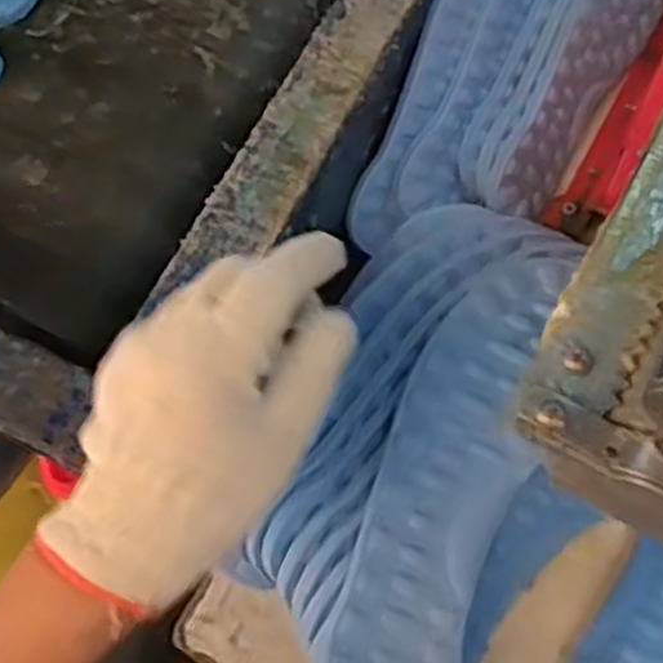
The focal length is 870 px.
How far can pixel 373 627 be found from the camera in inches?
16.55

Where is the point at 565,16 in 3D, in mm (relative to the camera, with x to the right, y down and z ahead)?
(146, -196, 518)

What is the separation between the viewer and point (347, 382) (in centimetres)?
46.8

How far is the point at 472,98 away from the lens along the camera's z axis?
1.688 feet

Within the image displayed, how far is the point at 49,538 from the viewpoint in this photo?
32.7cm

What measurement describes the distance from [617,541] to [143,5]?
40.6 cm

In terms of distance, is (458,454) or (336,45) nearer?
(458,454)

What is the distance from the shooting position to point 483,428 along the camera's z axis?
1.397 feet

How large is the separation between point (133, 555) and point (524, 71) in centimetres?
36.7

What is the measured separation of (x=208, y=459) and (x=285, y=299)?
65 mm

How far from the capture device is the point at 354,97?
18.17 inches

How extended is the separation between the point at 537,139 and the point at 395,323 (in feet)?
0.489

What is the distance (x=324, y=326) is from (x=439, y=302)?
14.2 cm

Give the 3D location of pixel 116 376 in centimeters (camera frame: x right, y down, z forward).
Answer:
(-8.2, 1.6, 33.6)

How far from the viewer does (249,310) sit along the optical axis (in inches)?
12.67

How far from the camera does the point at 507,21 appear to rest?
20.88 inches

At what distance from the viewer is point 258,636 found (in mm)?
480

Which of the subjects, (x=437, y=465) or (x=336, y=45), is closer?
(x=437, y=465)

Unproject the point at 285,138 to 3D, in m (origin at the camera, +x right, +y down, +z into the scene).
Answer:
(-0.024, -0.103, 0.454)

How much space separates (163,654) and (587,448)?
30.4 centimetres
